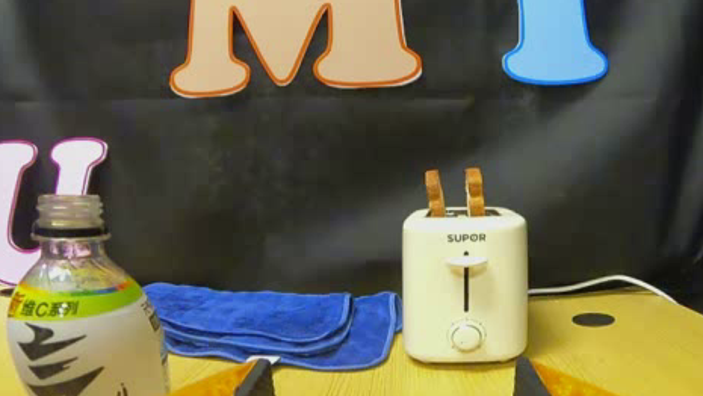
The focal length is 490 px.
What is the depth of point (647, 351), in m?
0.453
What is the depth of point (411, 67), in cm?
70.7
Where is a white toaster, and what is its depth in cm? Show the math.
Pixel: (466, 251)
Endpoints: (402, 284), (526, 284)
Size in pixels = 526 - 402 = 124 px
Actual size ≈ 12.6 cm
Distance from the camera = focal length × actual size / size in pixels = 490 × 12.6 / 124 = 49.8 cm
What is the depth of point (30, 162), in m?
0.703
